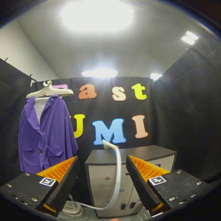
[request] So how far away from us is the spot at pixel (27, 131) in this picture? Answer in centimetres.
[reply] 43.6 cm.
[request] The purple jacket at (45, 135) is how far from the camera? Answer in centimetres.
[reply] 44.2 cm.
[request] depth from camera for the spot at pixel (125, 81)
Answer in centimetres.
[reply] 131.0 cm.
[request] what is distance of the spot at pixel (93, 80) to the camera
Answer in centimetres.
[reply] 131.4 cm.
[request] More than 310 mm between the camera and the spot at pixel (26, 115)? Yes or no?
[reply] Yes.
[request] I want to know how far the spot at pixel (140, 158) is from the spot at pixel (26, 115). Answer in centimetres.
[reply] 70.2 cm.
